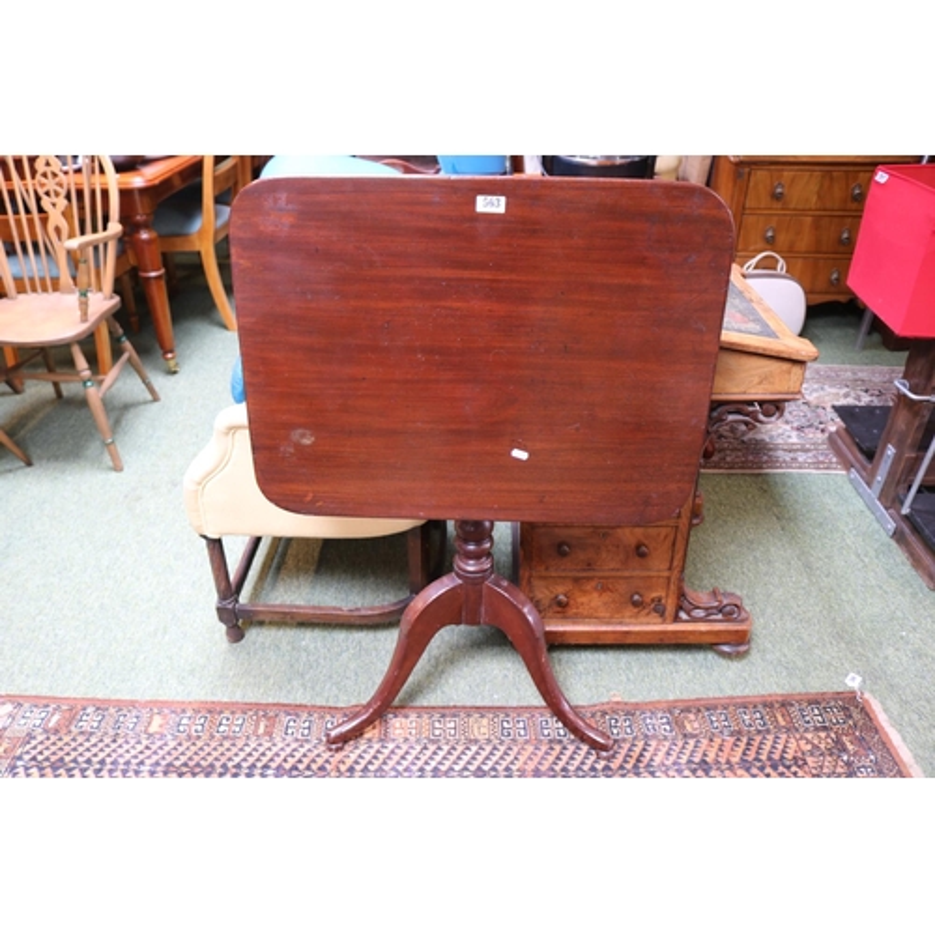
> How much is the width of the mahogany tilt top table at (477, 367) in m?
0.77
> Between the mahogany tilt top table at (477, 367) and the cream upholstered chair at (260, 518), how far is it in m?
0.73
